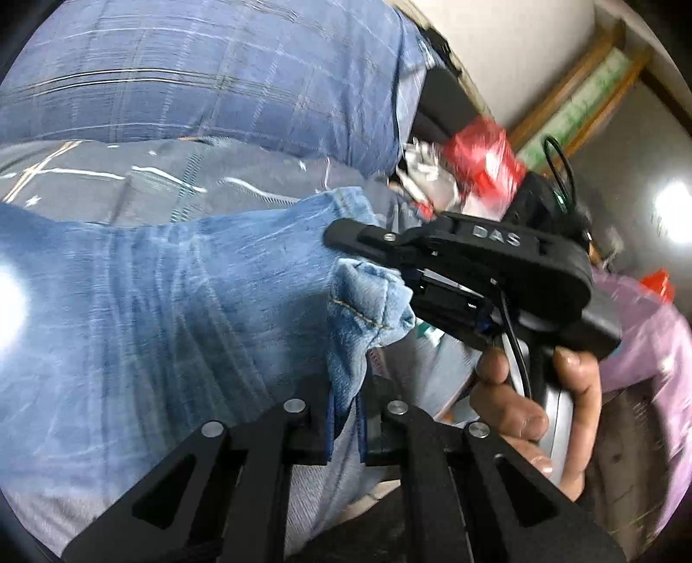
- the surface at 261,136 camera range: 0.395 m
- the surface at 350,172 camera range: 0.525 m
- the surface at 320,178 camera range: 0.409 m
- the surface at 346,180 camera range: 0.486 m
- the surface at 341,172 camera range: 0.485 m
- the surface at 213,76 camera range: 0.271 m
